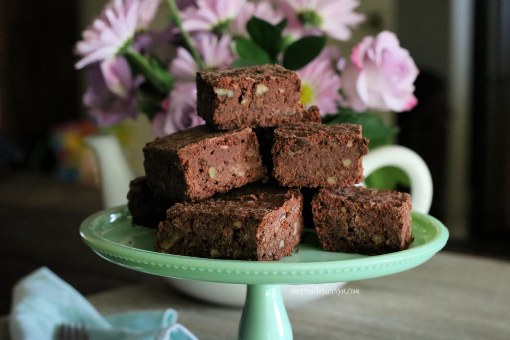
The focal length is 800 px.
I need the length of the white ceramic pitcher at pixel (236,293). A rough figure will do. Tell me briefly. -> 9 inches, roughly.
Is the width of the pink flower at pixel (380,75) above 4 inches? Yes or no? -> No.
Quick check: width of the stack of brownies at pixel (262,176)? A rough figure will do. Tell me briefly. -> Close to 7 inches.
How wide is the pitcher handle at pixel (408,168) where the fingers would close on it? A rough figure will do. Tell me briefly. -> The pitcher handle at pixel (408,168): about 2 inches.
